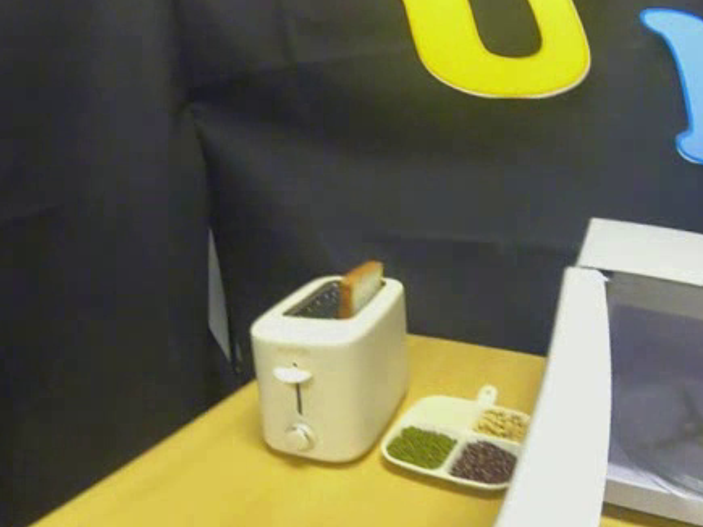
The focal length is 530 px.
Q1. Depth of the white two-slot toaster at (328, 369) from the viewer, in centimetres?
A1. 48.7 cm.

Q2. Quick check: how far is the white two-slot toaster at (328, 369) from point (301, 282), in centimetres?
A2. 55.6 cm.

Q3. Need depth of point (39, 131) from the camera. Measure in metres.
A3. 0.733 m.

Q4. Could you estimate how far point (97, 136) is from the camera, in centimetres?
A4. 82.9 cm.

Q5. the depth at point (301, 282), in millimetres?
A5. 1033 mm.

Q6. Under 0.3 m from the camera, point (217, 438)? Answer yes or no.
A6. No.

